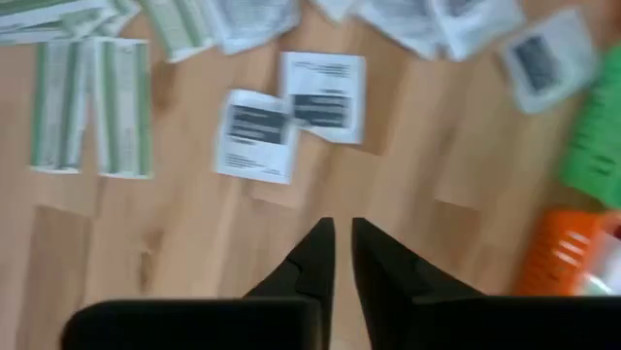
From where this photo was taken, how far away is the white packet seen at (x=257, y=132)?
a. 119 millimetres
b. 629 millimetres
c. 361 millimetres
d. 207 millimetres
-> d
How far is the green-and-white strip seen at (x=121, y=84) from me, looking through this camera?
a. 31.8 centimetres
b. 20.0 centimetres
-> b
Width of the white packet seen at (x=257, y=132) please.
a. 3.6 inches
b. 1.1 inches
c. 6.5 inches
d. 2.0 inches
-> d
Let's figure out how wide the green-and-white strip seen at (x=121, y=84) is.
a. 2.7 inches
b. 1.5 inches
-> b
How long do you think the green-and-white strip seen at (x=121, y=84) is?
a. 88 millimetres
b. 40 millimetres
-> a
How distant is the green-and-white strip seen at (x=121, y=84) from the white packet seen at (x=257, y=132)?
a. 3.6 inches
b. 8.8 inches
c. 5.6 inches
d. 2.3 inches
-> a
